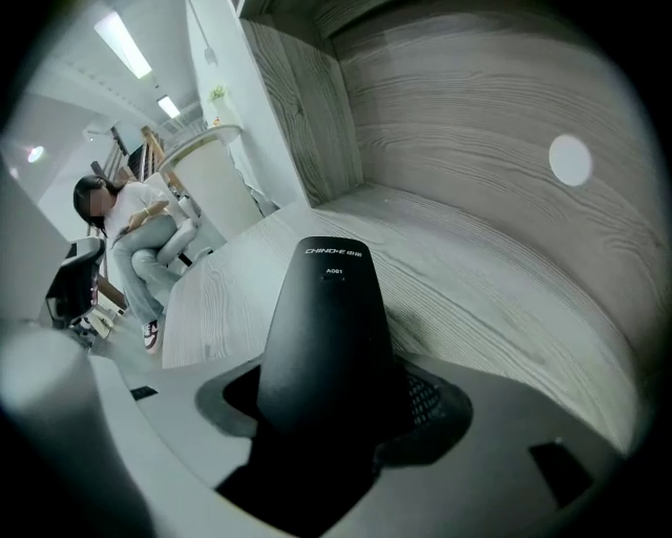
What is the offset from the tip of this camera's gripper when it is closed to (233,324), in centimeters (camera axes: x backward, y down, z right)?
(-4.7, 0.6, -10.5)

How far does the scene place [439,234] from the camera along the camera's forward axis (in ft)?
0.55

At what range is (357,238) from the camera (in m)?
0.19

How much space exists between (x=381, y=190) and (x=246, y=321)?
28.9cm

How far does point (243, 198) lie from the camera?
759 millimetres

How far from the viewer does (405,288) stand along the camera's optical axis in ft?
0.45

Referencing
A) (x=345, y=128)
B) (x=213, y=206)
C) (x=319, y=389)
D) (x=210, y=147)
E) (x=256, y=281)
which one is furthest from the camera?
(x=213, y=206)

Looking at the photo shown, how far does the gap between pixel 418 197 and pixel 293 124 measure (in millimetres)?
221

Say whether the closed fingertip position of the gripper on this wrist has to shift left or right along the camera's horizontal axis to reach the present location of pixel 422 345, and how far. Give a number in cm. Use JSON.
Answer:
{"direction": "right", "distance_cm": 7.2}

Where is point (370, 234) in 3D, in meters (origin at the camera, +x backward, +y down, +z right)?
(-0.194, -0.045, 0.044)

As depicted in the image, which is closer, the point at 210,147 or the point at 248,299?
the point at 248,299

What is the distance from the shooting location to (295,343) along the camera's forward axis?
7.8 cm

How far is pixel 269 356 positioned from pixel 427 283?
138 mm

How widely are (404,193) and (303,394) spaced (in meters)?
0.29

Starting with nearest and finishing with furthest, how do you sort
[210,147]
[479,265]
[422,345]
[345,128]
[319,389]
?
[319,389]
[422,345]
[479,265]
[345,128]
[210,147]

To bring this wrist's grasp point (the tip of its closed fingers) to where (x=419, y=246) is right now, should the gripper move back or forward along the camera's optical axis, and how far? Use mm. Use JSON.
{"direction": "forward", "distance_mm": 57}

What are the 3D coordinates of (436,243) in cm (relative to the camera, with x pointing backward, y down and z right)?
(-16.0, -3.1, 11.4)

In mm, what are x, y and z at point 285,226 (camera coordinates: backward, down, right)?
(-258, -75, -85)

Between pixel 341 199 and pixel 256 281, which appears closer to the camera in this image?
pixel 256 281

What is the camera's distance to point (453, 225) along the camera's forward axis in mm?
172

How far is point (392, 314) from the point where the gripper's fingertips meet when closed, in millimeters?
59

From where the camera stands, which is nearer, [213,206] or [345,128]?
[345,128]

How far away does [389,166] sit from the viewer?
23.7cm

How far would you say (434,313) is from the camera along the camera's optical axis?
0.379ft

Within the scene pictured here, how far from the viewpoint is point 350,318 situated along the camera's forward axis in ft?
0.28

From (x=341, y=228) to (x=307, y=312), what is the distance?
153 millimetres

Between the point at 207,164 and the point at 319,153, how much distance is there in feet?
2.44
